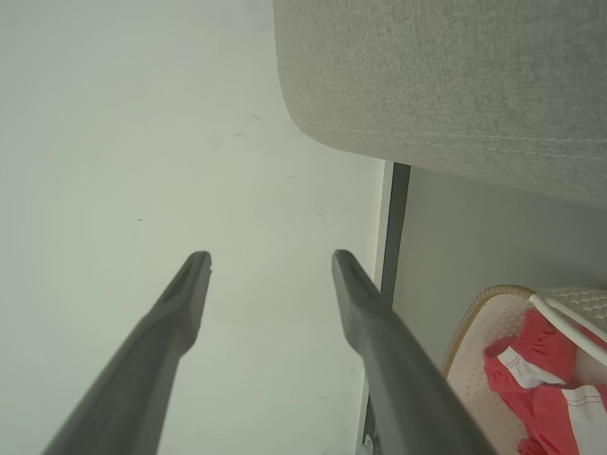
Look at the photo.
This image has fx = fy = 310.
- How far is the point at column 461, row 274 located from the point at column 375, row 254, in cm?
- About 21.0 cm
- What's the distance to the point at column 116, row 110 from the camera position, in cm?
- About 53.7 cm
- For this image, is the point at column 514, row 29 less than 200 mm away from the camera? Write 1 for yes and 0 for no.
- 1
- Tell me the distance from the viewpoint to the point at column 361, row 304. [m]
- About 0.085 m
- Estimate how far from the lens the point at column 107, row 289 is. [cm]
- About 63.2 cm
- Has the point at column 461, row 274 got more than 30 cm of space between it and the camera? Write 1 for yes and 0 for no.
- 1
